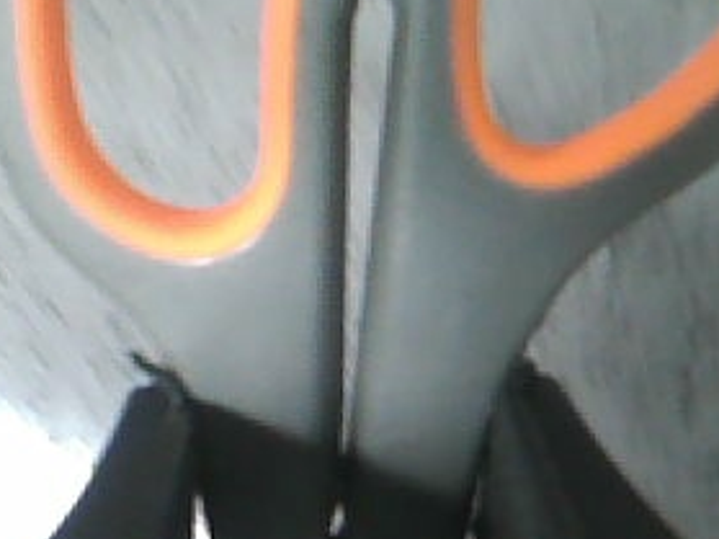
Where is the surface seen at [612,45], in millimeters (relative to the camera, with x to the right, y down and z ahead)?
(47, -42, 233)

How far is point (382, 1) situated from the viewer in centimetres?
23.3

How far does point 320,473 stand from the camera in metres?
0.110

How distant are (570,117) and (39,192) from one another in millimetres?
145

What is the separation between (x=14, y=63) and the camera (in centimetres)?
10.3

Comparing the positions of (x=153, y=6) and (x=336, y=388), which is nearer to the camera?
(x=336, y=388)

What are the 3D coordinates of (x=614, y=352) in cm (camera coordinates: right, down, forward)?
(4.6, 1.5, 23.0)

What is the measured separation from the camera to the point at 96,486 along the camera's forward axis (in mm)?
96

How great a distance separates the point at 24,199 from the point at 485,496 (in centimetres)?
4.6

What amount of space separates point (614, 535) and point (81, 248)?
0.048 meters

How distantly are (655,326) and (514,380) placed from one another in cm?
12.2

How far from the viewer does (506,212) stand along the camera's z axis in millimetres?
105

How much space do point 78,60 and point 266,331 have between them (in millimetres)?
146

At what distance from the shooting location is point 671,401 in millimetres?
229

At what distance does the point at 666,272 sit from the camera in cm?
22.9

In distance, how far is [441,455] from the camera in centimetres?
11.1

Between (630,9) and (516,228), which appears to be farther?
(630,9)

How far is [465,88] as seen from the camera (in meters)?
0.103

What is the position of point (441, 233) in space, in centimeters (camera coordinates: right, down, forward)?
(0.7, -0.3, 10.5)

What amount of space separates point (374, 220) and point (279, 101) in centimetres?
1.3

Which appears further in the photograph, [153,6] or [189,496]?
[153,6]
